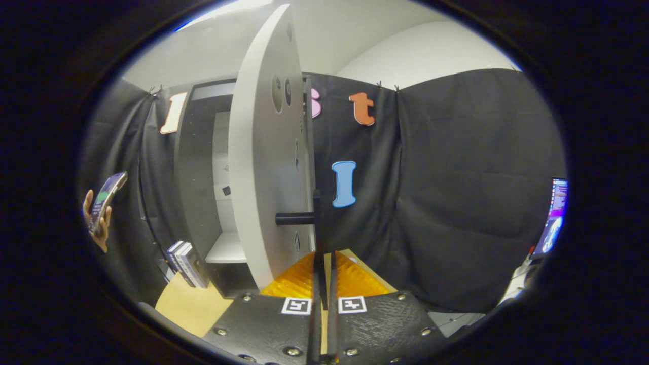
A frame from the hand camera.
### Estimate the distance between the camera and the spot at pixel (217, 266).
around 44.8 cm

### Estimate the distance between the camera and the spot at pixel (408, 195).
around 119.1 cm

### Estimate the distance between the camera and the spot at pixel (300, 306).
around 6.1 cm

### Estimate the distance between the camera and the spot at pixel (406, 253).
around 120.4 cm

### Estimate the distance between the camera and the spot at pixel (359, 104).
around 107.6 cm

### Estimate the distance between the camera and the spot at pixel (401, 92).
around 107.5 cm

